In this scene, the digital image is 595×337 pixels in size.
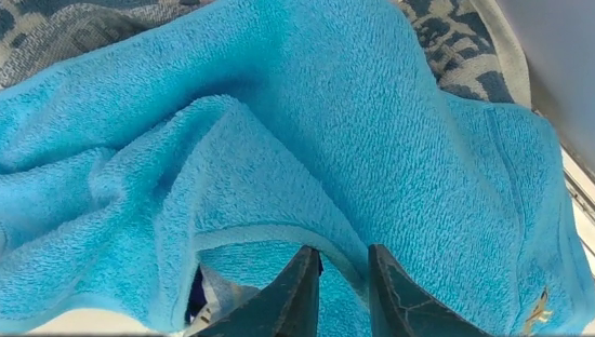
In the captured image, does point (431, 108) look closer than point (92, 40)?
Yes

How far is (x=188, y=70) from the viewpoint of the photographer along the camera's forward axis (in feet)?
0.597

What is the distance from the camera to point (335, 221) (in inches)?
5.89

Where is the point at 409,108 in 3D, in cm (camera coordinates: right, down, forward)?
(4.1, -2.1, 16.7)

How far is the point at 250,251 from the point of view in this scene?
161 millimetres

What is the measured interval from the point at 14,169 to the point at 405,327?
173 millimetres

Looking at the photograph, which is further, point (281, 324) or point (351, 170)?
point (351, 170)

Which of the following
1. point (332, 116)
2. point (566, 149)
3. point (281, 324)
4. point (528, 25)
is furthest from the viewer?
point (566, 149)

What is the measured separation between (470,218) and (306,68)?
82 millimetres

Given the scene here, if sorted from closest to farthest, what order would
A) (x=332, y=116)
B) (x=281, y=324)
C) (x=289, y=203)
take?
(x=281, y=324)
(x=289, y=203)
(x=332, y=116)

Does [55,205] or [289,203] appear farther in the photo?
[55,205]

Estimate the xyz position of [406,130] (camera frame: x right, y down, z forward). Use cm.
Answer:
(3.9, -1.4, 16.6)

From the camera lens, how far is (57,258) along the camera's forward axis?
17.8 centimetres

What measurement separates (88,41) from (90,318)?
17.5cm

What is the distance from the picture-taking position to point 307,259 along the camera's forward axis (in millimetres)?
125

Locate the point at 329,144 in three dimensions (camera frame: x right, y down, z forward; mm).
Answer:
(12, -9, 171)

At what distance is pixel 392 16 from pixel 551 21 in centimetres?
10.0

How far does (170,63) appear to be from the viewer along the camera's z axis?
18.1 centimetres

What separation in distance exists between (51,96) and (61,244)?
0.056m

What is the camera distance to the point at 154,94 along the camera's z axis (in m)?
0.183

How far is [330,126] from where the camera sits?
172mm

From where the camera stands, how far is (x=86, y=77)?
183 millimetres

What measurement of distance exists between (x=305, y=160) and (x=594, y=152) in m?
0.209
